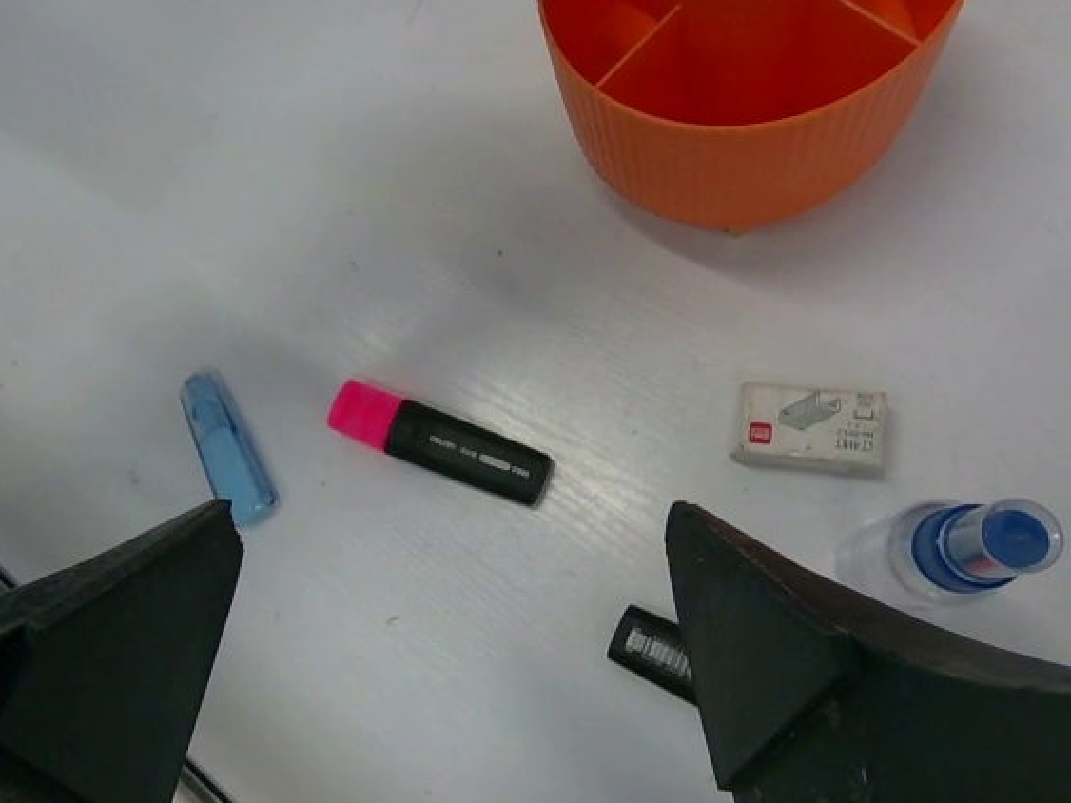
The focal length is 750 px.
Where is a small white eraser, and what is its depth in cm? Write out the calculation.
Location: (790, 425)
Edges: (739, 423), (883, 434)
Size in pixels = √((883 − 739)² + (434 − 423)²) = 144 px
Actual size ≈ 5.2 cm
Distance from the camera = focal length × actual size / size in pixels = 750 × 5.2 / 144 = 27.1 cm
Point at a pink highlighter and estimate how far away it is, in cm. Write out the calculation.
Location: (406, 429)
Edges: (336, 402), (547, 484)
Size in pixels = √((547 − 336)² + (484 − 402)²) = 226 px
Actual size ≈ 10.6 cm
Distance from the camera = focal length × actual size / size in pixels = 750 × 10.6 / 226 = 35.2 cm
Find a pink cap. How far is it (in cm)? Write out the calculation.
Location: (362, 411)
Edges: (353, 439), (373, 387)
Size in pixels = √((373 − 353)² + (439 − 387)²) = 56 px
Actual size ≈ 2.6 cm
Distance from the camera = focal length × actual size / size in pixels = 750 × 2.6 / 56 = 34.8 cm
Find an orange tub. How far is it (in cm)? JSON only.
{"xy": [731, 97], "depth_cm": 29.0}
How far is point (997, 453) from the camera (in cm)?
28.3
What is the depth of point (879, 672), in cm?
7.0
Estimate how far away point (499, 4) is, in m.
0.395
